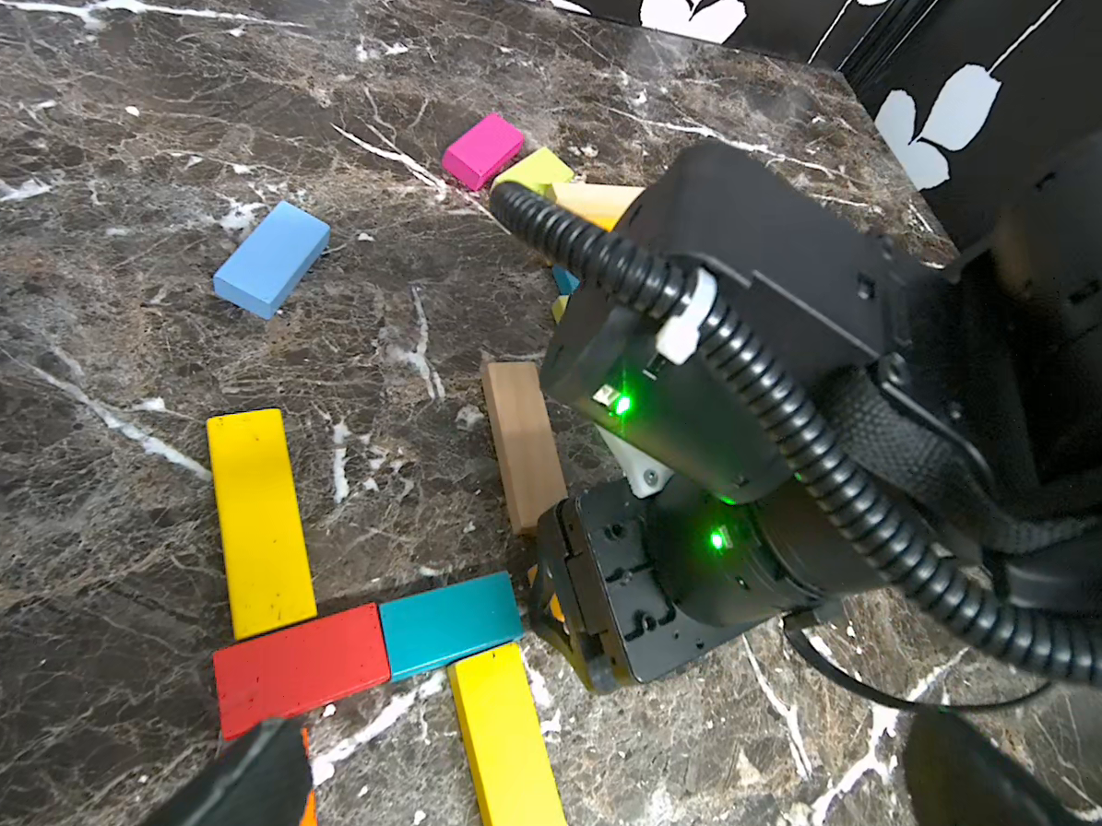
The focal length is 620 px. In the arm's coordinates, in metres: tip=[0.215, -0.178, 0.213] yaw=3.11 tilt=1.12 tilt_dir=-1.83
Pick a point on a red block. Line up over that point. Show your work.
Red block: at (314, 663)
Going straight down, the gripper lands at: (385, 801)
Offset right in the image ≈ -0.037 m
Offset up in the image ≈ 0.042 m
Image right, in the arm's axes = (cos(yaw), sin(yaw)) = (cos(3.11), sin(3.11)) = (-1.000, 0.032)
Image up, in the arm's axes = (-sin(yaw), cos(yaw)) = (-0.032, -1.000)
Move = offset right × image right + offset up × image up = -0.037 × (-1.000, 0.032) + 0.042 × (-0.032, -1.000) = (0.036, -0.043) m
Goal = tip + move = (0.215, -0.178) + (0.036, -0.043) = (0.251, -0.221) m
Length of the move = √(0.036² + (-0.043)²) = 0.056 m
Lined up before the move (within 0.02 m)? 0.056 ≥ 0.02, so no
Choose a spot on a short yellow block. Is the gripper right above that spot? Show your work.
Short yellow block: at (542, 167)
Going straight down, the gripper lands at: (385, 801)
Offset right in the image ≈ 0.040 m
Offset up in the image ≈ 0.359 m
Image right, in the arm's axes = (cos(yaw), sin(yaw)) = (cos(3.11), sin(3.11)) = (-1.000, 0.032)
Image up, in the arm's axes = (-sin(yaw), cos(yaw)) = (-0.032, -1.000)
Move = offset right × image right + offset up × image up = 0.040 × (-1.000, 0.032) + 0.359 × (-0.032, -1.000) = (-0.051, -0.358) m
Goal = tip + move = (0.215, -0.178) + (-0.051, -0.358) = (0.164, -0.536) m
Length of the move = √((-0.051)² + (-0.358)²) = 0.362 m
Lined up (within 0.02 m)? 0.362 ≥ 0.02, so no
